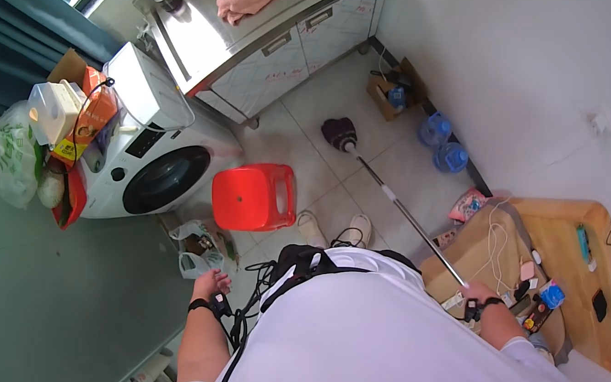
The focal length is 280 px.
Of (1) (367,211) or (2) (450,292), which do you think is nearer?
(2) (450,292)

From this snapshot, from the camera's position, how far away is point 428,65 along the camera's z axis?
1.055 metres

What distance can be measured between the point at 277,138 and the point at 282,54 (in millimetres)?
577

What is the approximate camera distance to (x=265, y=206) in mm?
1097

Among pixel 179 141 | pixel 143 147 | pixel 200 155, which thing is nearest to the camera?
pixel 143 147

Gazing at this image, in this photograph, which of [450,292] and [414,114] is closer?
[450,292]

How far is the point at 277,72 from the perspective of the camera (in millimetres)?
1046

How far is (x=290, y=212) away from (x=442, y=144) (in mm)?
819

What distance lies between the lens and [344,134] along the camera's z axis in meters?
1.354

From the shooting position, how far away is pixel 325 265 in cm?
47.2

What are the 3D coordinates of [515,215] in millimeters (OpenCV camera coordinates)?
(866, 116, 928)

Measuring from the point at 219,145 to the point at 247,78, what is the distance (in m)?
0.518

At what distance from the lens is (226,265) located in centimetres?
134.2

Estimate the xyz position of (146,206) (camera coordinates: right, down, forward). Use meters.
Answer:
(-0.710, 0.077, 1.104)

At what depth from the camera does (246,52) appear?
31.66 inches

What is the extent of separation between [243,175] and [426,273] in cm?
85.6

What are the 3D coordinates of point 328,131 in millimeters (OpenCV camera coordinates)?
(111, -298, 1378)

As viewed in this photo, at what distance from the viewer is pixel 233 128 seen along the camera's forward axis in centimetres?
146.3

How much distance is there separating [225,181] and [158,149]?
314 millimetres

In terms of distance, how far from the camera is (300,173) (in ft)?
4.788

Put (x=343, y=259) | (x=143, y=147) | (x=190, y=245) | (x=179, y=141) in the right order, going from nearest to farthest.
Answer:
(x=343, y=259) < (x=143, y=147) < (x=179, y=141) < (x=190, y=245)

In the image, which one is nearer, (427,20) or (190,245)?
(427,20)

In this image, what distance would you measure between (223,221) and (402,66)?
1.097m
